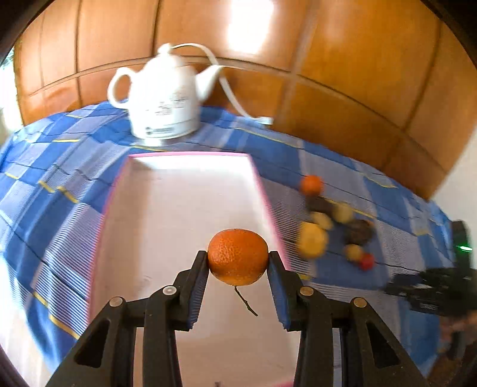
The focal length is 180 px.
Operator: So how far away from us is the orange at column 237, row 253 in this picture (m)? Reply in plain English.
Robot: From the viewpoint of this photo, the orange at column 237, row 253 is 0.100 m away.
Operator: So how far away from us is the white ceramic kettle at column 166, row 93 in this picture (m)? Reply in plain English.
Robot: From the viewpoint of this photo, the white ceramic kettle at column 166, row 93 is 0.251 m away.
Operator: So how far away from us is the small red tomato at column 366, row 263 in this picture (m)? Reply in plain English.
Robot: From the viewpoint of this photo, the small red tomato at column 366, row 263 is 0.206 m away.
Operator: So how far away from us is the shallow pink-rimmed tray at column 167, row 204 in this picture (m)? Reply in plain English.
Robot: From the viewpoint of this photo, the shallow pink-rimmed tray at column 167, row 204 is 0.227 m away.
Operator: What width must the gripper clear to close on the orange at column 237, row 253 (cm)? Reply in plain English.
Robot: The estimated width of the orange at column 237, row 253 is 3.5 cm.
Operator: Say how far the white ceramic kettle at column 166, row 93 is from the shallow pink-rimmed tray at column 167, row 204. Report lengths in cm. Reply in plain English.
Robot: A string stretched from the white ceramic kettle at column 166, row 93 to the shallow pink-rimmed tray at column 167, row 204 would measure 19.5 cm.
